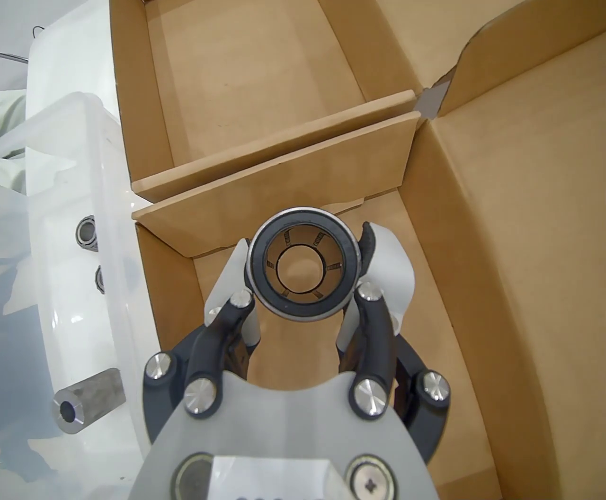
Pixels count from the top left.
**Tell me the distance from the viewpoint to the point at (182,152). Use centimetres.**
About 22.9 centimetres.

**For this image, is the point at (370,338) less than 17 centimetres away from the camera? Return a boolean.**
True

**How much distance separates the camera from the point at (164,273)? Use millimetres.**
About 168 millimetres.

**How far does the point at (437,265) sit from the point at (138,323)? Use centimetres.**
About 21.2 centimetres.

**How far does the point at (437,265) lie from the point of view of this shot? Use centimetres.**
About 17.7 centimetres.

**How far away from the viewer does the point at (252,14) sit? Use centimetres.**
About 23.9 centimetres.

